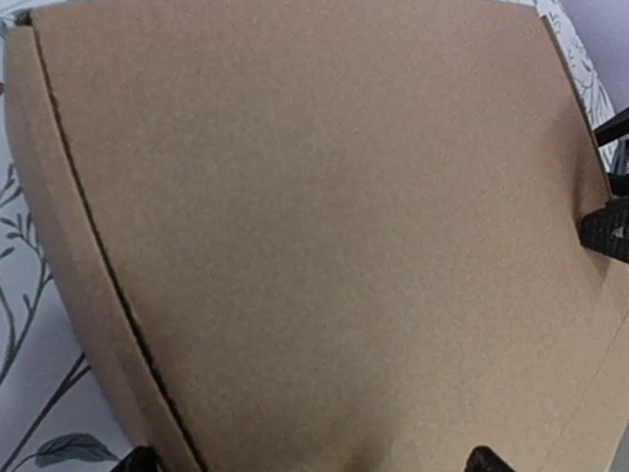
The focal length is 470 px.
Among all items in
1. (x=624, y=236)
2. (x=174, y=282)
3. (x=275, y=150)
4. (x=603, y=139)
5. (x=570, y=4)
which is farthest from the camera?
(x=570, y=4)

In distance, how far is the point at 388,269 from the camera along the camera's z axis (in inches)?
4.79

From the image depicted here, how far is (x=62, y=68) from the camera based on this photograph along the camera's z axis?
0.082 m

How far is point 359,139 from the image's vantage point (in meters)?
0.125

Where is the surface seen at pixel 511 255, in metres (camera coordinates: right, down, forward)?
(0.070, 0.007, 0.157)

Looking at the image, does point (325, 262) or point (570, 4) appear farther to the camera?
point (570, 4)

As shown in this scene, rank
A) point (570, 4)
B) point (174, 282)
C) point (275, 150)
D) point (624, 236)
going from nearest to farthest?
1. point (174, 282)
2. point (275, 150)
3. point (624, 236)
4. point (570, 4)

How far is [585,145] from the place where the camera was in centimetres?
22.3

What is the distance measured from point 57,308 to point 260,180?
2.92 inches

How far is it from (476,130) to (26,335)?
0.533ft

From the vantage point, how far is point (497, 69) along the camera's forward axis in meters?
0.180

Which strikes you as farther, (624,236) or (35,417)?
(624,236)

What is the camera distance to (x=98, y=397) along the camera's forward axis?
125 millimetres

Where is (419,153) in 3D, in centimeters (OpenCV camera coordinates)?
(3.2, -2.5, 13.8)

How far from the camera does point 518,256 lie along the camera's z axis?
15.9 centimetres

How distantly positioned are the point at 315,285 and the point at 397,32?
0.307 ft

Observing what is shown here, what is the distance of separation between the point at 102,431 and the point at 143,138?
0.296 feet

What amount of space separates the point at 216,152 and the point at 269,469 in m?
0.069

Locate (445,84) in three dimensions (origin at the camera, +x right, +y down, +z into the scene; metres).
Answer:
(0.046, -0.053, 0.155)

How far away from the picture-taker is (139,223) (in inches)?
3.39

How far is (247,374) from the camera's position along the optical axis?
9.2 cm

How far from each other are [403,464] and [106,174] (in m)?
0.099

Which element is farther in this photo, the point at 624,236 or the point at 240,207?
the point at 624,236
